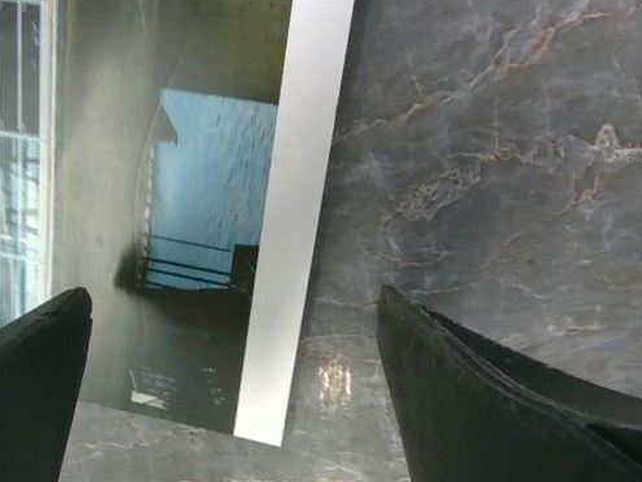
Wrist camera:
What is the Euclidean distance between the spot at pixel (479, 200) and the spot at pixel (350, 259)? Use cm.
I'd say 3.6 cm.
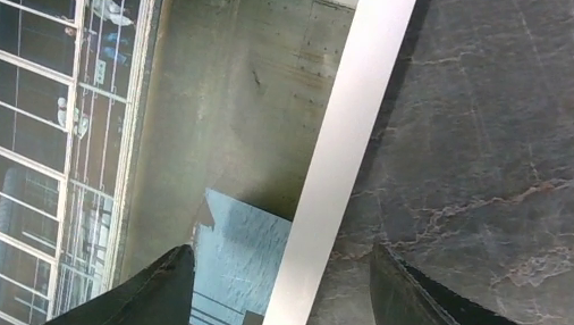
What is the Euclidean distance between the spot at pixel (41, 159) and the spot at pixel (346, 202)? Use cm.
I'd say 11.4 cm.
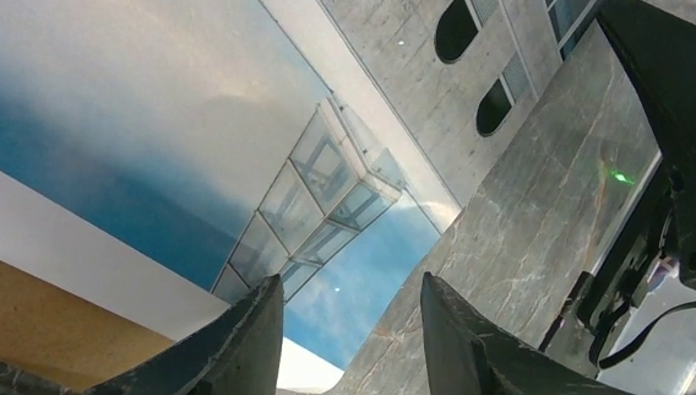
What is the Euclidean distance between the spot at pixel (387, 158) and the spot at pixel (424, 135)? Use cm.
I'd say 1.7 cm.
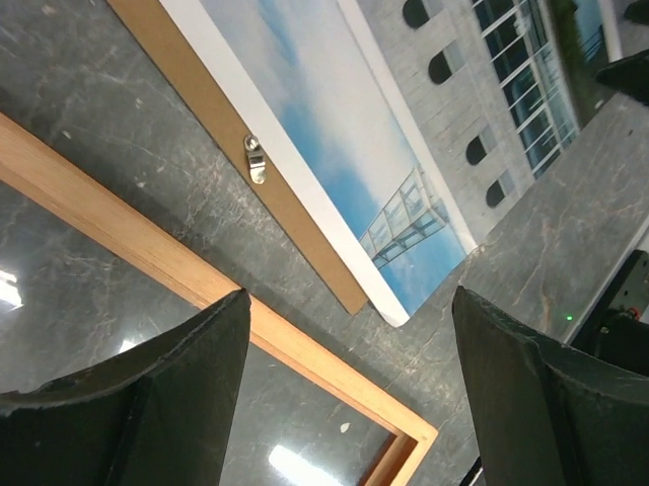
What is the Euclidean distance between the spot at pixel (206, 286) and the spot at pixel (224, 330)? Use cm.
I'd say 8.8 cm.
